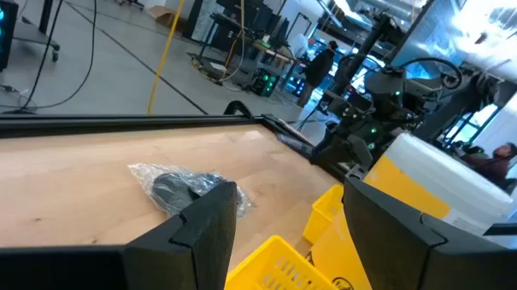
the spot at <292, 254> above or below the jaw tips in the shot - Below
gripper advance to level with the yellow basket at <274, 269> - 12 cm
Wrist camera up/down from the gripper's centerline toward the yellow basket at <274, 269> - Down
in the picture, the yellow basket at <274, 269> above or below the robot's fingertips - Below
